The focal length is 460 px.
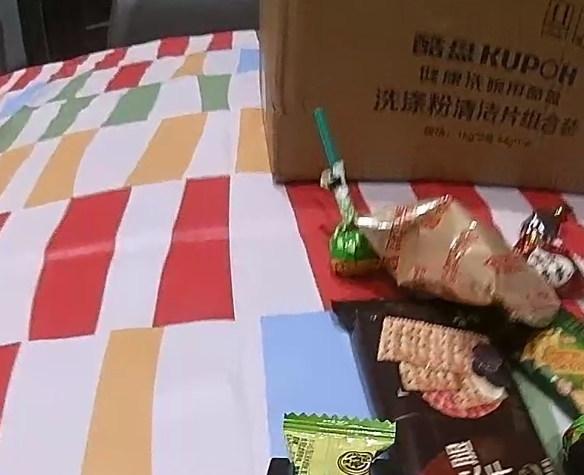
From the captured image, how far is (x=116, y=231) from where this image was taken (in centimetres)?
23.5

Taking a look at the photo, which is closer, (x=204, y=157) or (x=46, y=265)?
(x=46, y=265)

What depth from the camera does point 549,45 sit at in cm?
21.3

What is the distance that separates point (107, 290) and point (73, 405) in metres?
0.062

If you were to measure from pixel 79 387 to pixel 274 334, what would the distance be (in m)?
0.081

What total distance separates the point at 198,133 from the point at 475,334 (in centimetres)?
24.7

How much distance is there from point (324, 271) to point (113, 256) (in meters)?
0.105

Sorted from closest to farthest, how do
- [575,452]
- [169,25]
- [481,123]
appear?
[575,452] → [481,123] → [169,25]

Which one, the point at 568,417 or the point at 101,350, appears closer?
the point at 568,417

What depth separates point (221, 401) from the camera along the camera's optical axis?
0.500ft

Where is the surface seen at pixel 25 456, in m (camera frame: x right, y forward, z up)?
(-0.100, 0.131, -0.072)

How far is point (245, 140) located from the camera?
0.318 meters

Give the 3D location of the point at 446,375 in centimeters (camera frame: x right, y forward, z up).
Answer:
(5.2, 14.3, -4.6)

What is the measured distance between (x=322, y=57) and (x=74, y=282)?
16.2cm

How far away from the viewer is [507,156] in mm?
262

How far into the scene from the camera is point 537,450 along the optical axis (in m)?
0.119

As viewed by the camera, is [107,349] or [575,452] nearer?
[575,452]

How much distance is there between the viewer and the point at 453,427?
0.418 ft

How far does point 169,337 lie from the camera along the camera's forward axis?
0.176 meters

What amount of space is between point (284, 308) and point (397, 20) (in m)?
0.151

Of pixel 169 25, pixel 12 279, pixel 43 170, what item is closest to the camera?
pixel 12 279

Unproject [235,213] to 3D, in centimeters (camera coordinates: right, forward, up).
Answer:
(-3.0, 24.5, 1.3)

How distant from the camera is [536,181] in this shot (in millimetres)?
275
